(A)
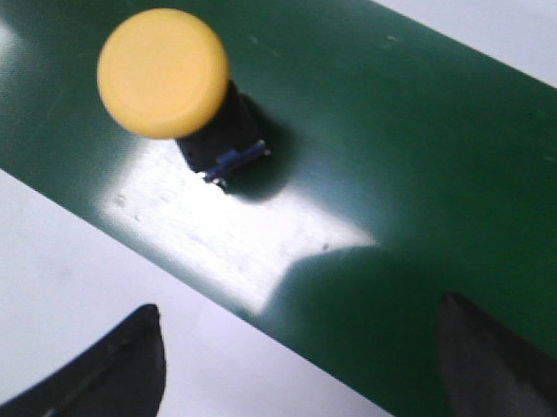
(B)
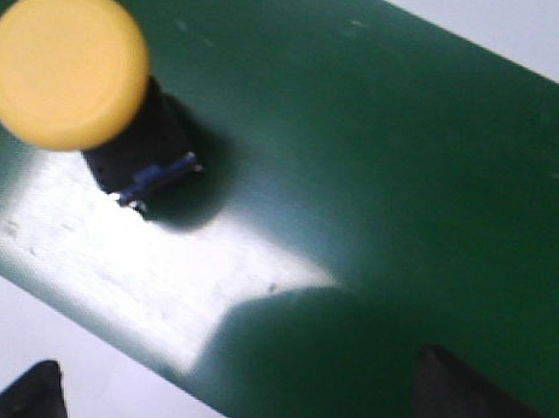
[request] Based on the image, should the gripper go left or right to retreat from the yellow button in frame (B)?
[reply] right
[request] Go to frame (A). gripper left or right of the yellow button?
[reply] right
